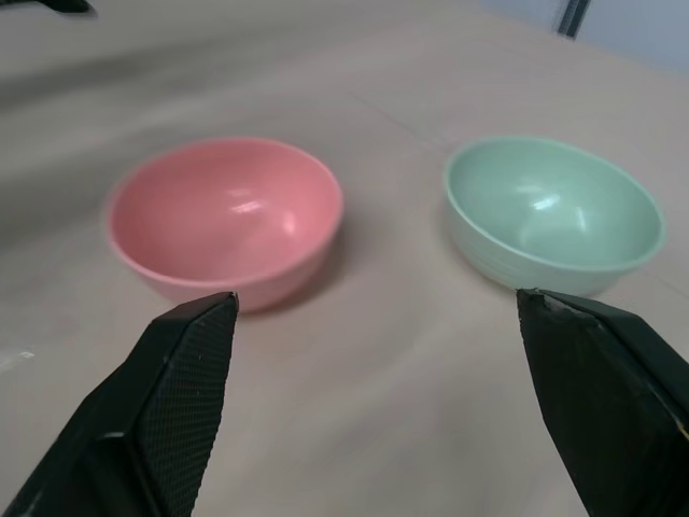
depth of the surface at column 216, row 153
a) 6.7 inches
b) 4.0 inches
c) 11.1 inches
c) 11.1 inches
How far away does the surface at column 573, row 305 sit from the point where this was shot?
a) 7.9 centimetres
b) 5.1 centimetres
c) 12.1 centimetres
a) 7.9 centimetres
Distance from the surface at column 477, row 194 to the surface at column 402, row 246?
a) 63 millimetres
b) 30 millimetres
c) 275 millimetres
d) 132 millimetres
a) 63 millimetres
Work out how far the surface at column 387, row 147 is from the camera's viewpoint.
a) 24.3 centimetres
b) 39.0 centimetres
b) 39.0 centimetres
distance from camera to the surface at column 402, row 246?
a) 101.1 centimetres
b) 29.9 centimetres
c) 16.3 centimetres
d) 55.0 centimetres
b) 29.9 centimetres
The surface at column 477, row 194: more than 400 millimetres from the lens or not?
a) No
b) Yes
a) No
